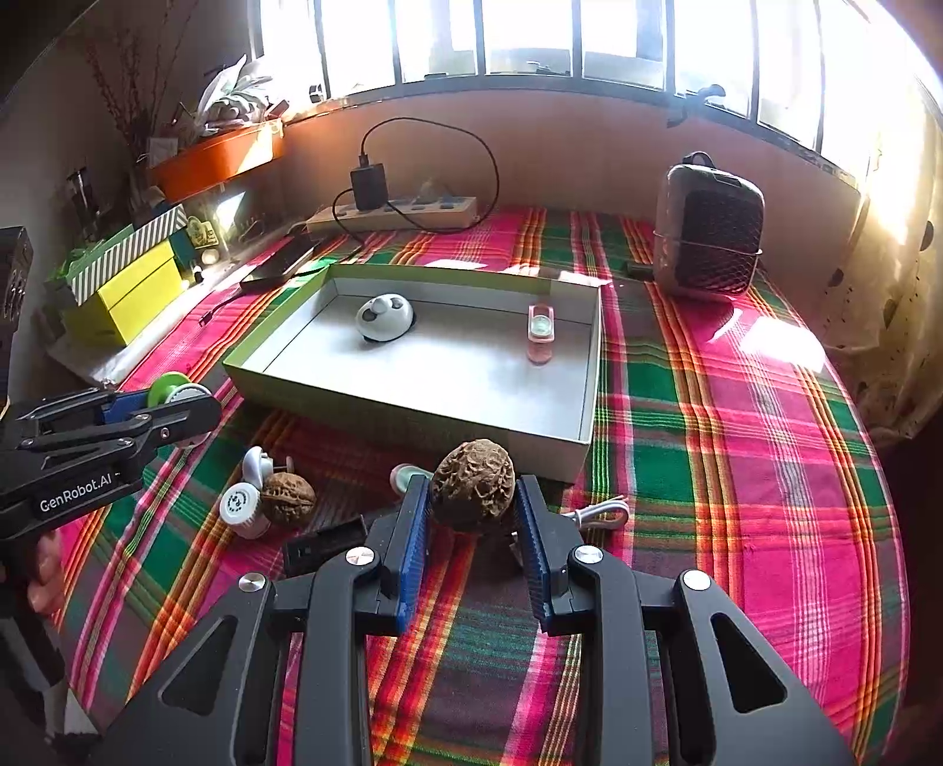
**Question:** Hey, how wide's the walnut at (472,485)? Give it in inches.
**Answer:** Around 1.0 in, I'd say.

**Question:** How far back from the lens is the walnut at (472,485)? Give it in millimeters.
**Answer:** It's 102 mm away.

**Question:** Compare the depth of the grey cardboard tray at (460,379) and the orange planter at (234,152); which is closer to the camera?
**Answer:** The grey cardboard tray is the nearer one.

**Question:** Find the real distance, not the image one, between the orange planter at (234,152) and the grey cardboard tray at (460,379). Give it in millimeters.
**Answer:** roughly 526 mm

